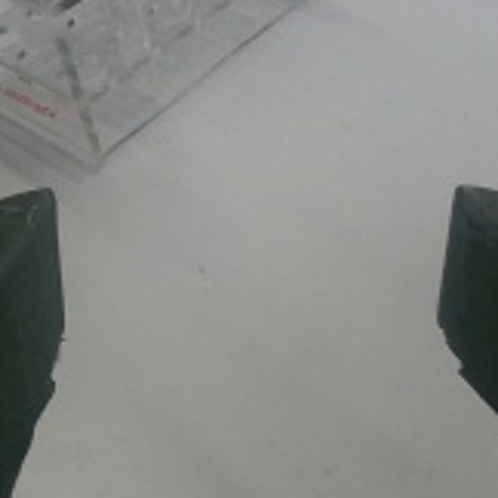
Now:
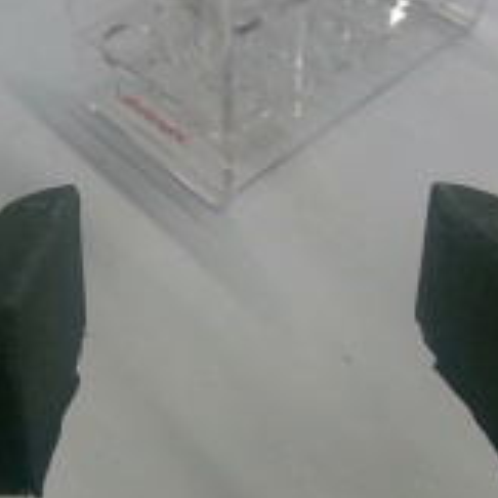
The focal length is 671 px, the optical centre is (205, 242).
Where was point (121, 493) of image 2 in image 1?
hidden
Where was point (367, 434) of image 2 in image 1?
[220, 326]
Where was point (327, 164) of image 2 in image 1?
[191, 121]
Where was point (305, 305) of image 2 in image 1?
[170, 235]
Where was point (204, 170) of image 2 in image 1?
[76, 138]
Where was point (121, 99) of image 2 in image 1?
[4, 92]
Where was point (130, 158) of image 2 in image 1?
[22, 142]
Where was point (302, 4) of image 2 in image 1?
out of view
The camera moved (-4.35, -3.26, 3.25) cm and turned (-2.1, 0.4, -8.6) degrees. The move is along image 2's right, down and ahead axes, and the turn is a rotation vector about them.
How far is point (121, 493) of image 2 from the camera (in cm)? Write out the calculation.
Same point in image 1: hidden, so can't triangulate
Depth by eye ≈ 17.0 cm
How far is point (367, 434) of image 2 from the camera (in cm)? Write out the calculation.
Same point in image 1: (220, 326)
Lens distortion: small
With the camera's turn undone = (220, 326) rotated by (2.1, -0.4, 8.6) degrees = (204, 302)
Shift in x = 204 - 367 = -163 px
Pixels from centre = 204 - 205 = -1 px
Depth = (focal length · move right - pixels from centre · move ahead) / shift = (671 · (-4.35) - (-1) · 3.25) / (-163) = (-2918.85 - (-3.25)) / (-163) = -2915.6 / (-163) = 17.9 cm
